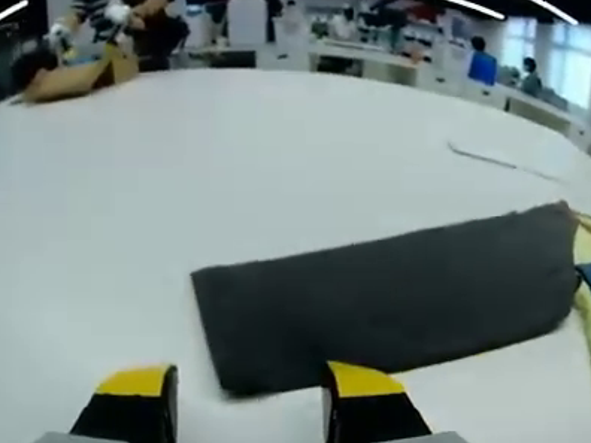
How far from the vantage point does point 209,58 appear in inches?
98.80

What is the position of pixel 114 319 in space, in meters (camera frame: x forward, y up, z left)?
(0.149, -0.055, 0.100)

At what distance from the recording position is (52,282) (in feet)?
0.53

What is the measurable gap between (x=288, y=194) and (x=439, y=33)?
249.24 inches

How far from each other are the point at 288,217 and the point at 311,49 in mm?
2188

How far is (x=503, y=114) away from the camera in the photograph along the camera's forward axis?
2.782 ft

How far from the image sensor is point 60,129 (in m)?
0.44

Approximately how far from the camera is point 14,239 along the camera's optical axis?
0.19 meters

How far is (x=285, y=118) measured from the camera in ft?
1.55

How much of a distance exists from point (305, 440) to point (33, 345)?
0.503ft

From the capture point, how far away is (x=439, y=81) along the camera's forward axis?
2.03 m

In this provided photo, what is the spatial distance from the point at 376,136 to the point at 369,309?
0.33 meters

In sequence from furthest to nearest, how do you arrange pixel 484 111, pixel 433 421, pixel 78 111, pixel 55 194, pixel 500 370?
pixel 484 111 > pixel 78 111 > pixel 55 194 > pixel 500 370 > pixel 433 421

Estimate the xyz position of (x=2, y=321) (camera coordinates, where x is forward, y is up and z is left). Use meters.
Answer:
(0.127, -0.063, 0.182)

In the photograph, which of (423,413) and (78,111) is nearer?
(423,413)

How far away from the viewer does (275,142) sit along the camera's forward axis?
1.255ft

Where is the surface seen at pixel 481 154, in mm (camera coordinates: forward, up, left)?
(443, 109, -305)

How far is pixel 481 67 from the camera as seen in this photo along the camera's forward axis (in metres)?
2.04

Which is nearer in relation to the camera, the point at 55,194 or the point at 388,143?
the point at 55,194

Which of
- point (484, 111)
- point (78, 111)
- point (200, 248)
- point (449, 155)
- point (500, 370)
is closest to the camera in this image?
point (500, 370)

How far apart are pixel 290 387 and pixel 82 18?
1.50m

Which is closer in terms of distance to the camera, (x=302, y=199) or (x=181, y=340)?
(x=181, y=340)

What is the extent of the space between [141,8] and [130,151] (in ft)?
3.05
